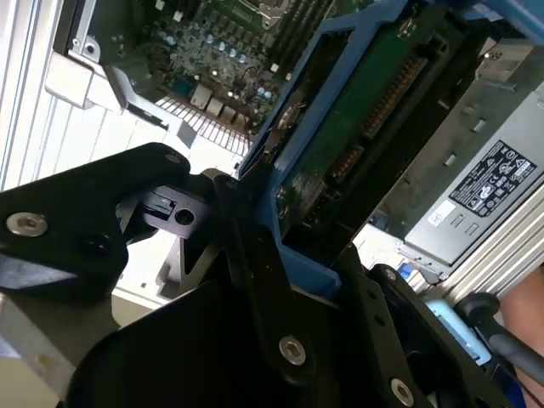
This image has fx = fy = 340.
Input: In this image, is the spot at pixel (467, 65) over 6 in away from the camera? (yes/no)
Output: no
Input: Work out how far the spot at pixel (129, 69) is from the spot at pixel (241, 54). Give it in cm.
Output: 13.9 cm
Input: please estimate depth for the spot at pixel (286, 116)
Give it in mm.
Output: 169 mm
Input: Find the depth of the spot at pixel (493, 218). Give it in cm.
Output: 32.8 cm
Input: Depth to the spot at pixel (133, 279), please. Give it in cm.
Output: 57.4 cm
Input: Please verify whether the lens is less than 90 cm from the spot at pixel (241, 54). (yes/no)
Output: yes
